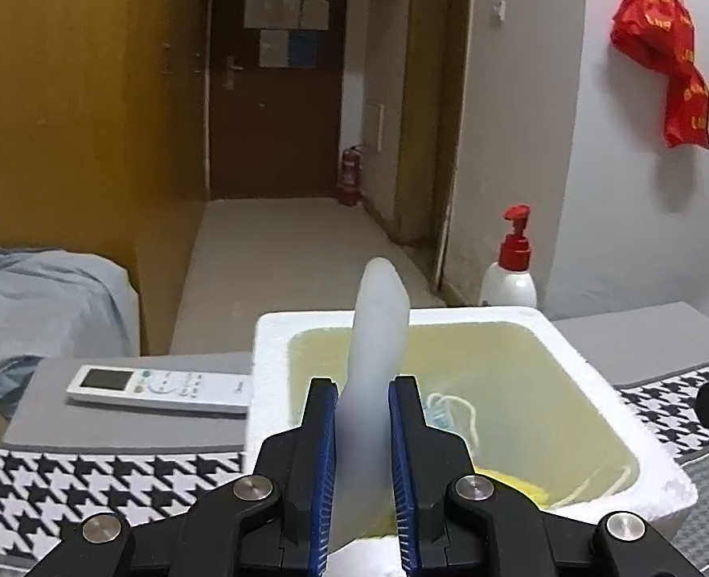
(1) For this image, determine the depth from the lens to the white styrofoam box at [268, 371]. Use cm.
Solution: Roughly 23.4 cm
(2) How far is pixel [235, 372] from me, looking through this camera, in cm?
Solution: Roughly 49.5 cm
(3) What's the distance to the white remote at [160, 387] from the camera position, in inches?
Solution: Roughly 17.4 in
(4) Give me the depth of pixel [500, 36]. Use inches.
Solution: Roughly 65.9 in
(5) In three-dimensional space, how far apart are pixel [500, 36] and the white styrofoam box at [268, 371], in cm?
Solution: Roughly 185.7 cm
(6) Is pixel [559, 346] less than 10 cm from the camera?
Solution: No
